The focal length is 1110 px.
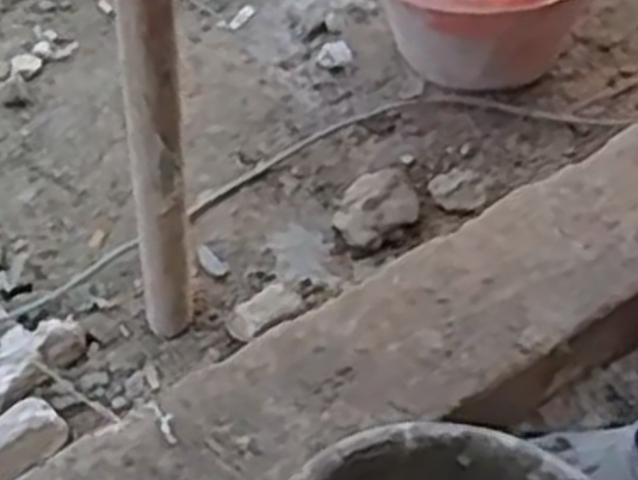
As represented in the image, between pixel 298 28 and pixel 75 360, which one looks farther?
pixel 298 28

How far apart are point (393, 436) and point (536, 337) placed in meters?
0.20

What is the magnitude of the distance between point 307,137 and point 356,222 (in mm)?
137

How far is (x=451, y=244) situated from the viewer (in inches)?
37.42

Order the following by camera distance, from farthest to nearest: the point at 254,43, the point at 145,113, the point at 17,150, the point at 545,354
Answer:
the point at 254,43 > the point at 17,150 > the point at 545,354 > the point at 145,113

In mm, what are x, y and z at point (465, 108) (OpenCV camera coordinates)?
(157, -142, 1209)

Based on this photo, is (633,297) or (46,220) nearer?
(633,297)

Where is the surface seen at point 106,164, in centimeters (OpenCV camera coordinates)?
(-21.7, -7.7, 111.8)

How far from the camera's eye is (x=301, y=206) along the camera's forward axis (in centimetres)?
110.4

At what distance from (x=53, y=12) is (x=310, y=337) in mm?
587

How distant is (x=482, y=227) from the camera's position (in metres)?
0.96

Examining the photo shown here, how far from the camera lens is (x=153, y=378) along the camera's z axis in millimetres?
973

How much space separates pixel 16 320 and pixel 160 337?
131 millimetres

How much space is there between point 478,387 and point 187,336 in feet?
0.88

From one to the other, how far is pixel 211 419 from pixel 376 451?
15.6cm

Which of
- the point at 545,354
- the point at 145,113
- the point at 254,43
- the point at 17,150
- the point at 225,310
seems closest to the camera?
the point at 145,113

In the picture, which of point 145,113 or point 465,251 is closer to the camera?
point 145,113

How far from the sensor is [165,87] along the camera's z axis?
0.76m

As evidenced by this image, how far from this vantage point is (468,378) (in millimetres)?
879

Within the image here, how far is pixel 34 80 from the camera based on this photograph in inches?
46.69

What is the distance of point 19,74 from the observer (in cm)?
119.4

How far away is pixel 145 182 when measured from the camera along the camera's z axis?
2.757 ft

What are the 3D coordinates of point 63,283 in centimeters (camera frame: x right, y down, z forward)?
(-23.8, 4.1, 102.6)
